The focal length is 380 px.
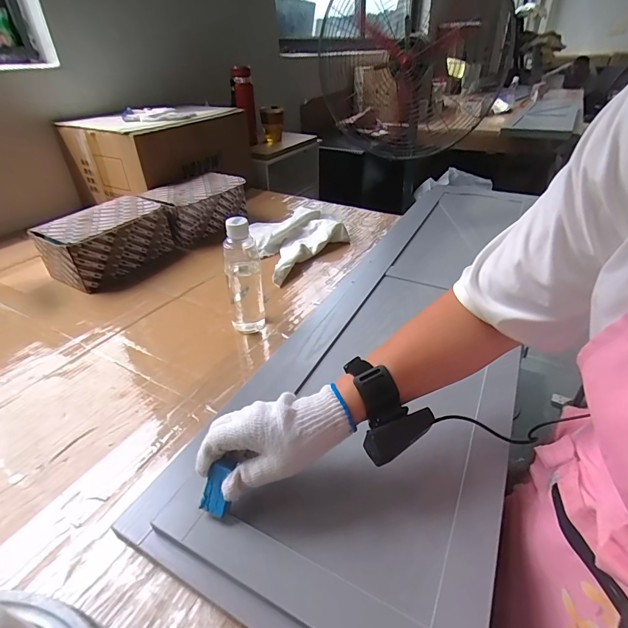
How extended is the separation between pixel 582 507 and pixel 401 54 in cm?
147.3

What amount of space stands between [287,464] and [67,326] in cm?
57.5

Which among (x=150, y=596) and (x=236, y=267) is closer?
(x=150, y=596)

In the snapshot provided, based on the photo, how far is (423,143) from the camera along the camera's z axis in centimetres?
229.6

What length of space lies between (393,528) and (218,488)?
17.2 centimetres

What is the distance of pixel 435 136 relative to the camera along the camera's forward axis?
7.585 ft

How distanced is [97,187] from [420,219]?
3.041 feet

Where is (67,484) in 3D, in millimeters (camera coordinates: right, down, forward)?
(-279, 193, 431)

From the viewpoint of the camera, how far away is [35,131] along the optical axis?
3.316 feet

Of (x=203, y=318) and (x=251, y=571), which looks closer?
(x=251, y=571)

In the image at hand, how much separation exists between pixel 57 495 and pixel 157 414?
0.13 m

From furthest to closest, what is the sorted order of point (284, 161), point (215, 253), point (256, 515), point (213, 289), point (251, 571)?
point (284, 161) > point (215, 253) > point (213, 289) > point (256, 515) > point (251, 571)

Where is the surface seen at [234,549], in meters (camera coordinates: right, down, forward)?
(-0.072, 0.214, 0.346)

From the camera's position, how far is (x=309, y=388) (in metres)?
0.53

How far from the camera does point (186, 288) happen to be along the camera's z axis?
0.79 m

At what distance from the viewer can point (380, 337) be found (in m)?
0.60

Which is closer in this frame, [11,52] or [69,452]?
[69,452]

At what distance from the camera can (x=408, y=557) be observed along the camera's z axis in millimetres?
340

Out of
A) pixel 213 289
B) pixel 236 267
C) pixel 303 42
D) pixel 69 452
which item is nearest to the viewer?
pixel 69 452

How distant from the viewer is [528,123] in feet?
7.54

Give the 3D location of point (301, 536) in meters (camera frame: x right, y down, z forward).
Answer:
(-0.011, 0.208, 0.357)

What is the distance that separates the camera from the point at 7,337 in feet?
2.22

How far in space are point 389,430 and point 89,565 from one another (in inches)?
12.25
